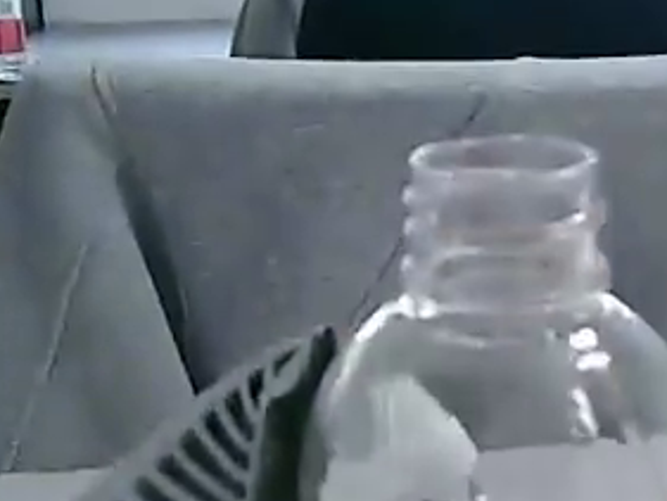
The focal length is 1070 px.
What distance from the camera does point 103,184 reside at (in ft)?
1.51

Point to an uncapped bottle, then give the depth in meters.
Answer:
(502, 300), 0.102 meters

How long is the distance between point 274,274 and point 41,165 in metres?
0.11

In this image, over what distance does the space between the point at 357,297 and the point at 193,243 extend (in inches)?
2.95

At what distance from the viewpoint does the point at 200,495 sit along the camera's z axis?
0.318 feet

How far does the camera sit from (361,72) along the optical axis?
0.44 metres

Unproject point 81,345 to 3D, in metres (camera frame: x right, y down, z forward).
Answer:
(-0.108, 0.040, 0.488)

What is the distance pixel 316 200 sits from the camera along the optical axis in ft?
1.52

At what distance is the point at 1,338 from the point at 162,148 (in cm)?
11.1

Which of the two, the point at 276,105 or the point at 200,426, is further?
the point at 276,105

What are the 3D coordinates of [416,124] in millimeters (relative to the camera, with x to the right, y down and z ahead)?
(34, -52, 443)

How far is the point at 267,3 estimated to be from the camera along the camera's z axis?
0.77 m

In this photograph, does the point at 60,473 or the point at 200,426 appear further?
the point at 60,473

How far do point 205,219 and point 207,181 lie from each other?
0.02 m

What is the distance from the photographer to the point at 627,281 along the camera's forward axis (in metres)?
0.49

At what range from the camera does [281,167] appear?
1.496 feet

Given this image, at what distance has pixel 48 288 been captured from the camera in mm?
479
